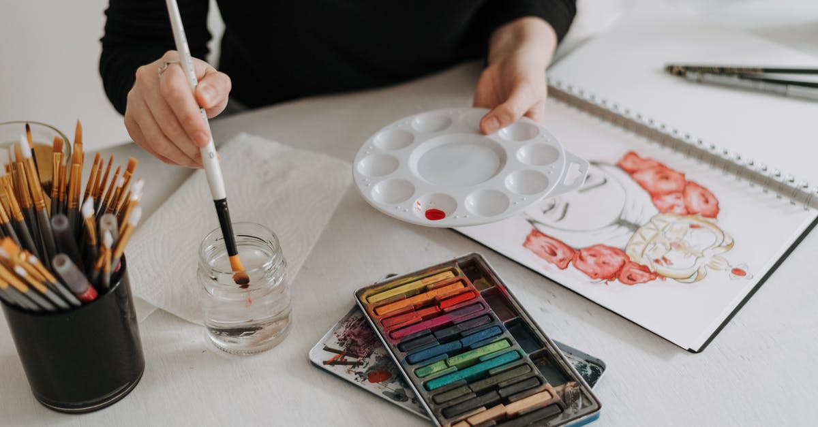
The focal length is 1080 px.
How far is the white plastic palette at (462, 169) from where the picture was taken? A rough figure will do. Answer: In this image, the depth of the white plastic palette at (462, 169) is roughly 88 cm.
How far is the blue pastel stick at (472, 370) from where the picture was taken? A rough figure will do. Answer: In this image, the depth of the blue pastel stick at (472, 370) is roughly 73 cm.
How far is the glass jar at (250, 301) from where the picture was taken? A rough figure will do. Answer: In this image, the depth of the glass jar at (250, 301) is roughly 77 cm.
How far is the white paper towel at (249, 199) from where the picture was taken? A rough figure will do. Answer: In this image, the depth of the white paper towel at (249, 199) is roughly 92 cm.
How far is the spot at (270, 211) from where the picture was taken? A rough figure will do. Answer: In this image, the depth of the spot at (270, 211) is roughly 90 cm.
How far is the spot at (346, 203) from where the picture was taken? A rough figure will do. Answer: In this image, the depth of the spot at (346, 203) is roughly 92 cm.
